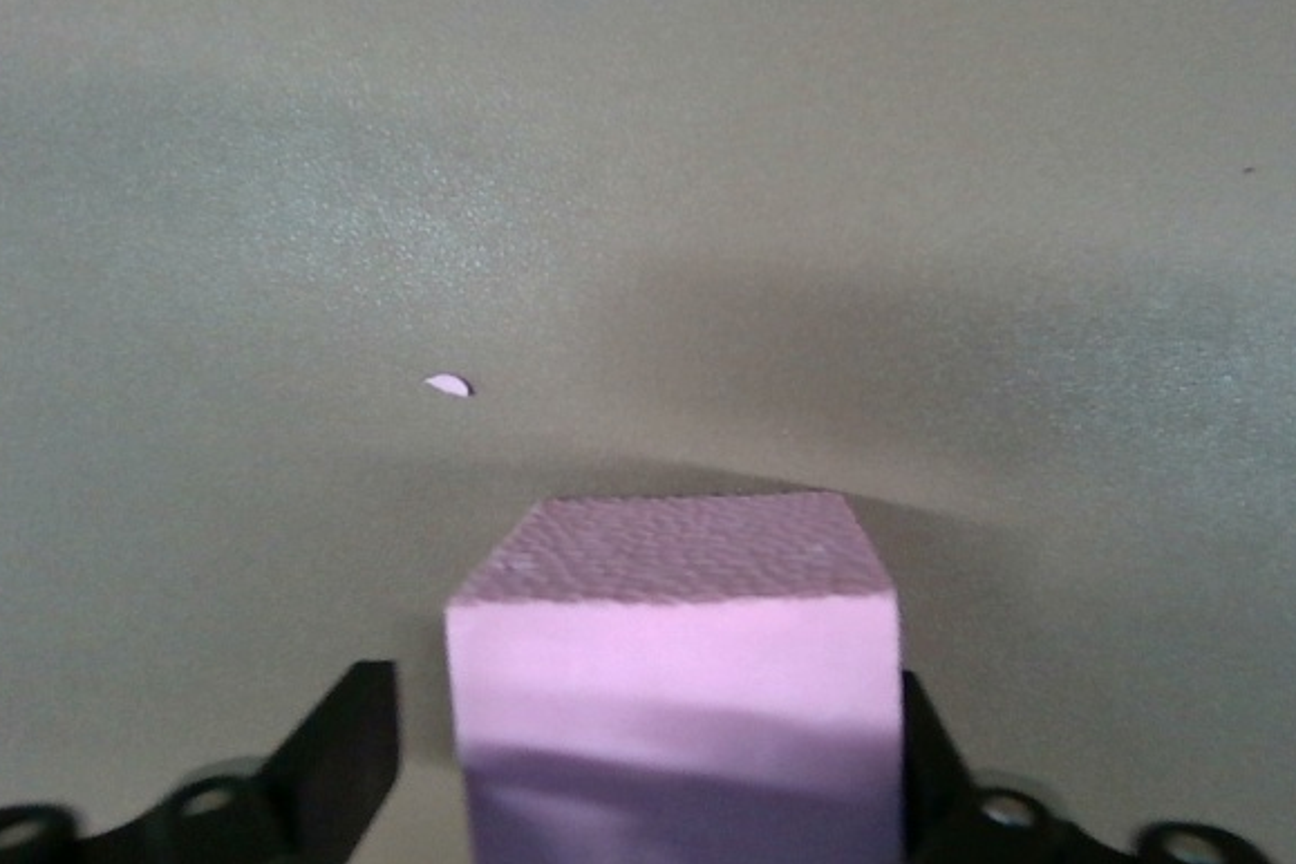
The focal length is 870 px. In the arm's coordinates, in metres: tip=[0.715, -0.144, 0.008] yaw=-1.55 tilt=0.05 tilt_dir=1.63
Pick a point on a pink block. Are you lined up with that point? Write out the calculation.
Pink block: pixel (670, 607)
Going straight down, the gripper lands at: (635, 718)
Gap right in the image ≈ 0.011 m
Gap up in the image ≈ 0.039 m
Image right, in the arm's axes = (cos(yaw), sin(yaw)) = (cos(-1.55), sin(-1.55)) = (0.021, -1.000)
Image up, in the arm's axes = (-sin(yaw), cos(yaw)) = (1.000, 0.021)
Move = gap right × image right + gap up × image up = 0.011 × (0.021, -1.000) + 0.039 × (1.000, 0.021) = (0.039, -0.010) m
Target = tip + move = (0.715, -0.144) + (0.039, -0.010) = (0.754, -0.154) m
Distance to move = √(0.039² + (-0.010)²) = 0.040 m
Lined up (within 0.02 m)? 0.040 ≥ 0.02, so no
